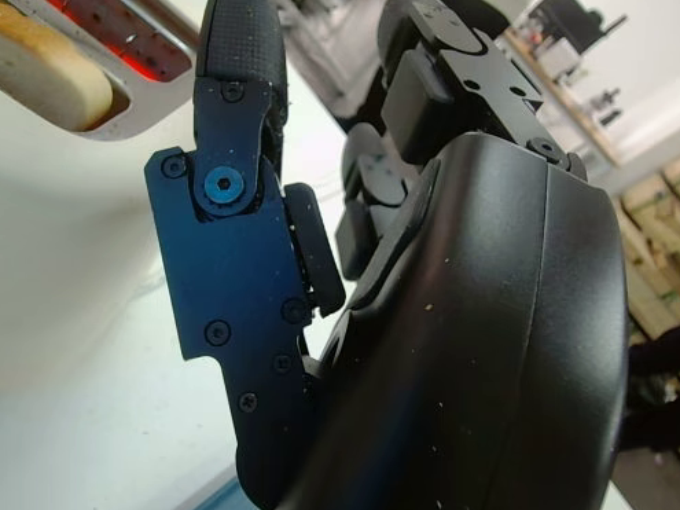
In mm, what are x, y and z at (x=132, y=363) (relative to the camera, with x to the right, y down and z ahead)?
(-112, 58, 224)

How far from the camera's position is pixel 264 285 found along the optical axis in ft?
0.23

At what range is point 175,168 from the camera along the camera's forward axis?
7.2 centimetres

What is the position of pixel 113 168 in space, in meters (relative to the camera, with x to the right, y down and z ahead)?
(-0.054, -0.020, 0.095)

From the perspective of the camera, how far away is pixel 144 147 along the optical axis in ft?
0.34

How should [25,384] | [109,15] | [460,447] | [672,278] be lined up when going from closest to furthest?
[460,447] < [109,15] < [25,384] < [672,278]

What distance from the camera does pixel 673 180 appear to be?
233.1 cm

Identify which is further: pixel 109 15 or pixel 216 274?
pixel 109 15

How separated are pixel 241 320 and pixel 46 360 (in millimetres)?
152

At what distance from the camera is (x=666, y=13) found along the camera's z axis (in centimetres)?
253.5

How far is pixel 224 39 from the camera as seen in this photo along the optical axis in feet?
0.25

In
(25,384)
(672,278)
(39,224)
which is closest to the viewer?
(39,224)

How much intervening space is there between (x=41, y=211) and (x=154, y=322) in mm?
162

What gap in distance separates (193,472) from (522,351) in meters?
0.21

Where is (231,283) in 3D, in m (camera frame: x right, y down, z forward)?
(-0.019, 0.005, 0.071)

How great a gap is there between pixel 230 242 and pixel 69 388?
0.18 meters

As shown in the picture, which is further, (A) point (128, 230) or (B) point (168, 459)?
(B) point (168, 459)

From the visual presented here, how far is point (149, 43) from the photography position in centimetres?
14.7

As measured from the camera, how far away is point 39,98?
0.10 metres

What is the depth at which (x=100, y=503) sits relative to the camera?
18.8cm

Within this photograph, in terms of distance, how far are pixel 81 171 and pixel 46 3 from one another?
0.209ft

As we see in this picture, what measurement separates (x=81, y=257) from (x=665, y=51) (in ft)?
11.73

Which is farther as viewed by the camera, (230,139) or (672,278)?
(672,278)
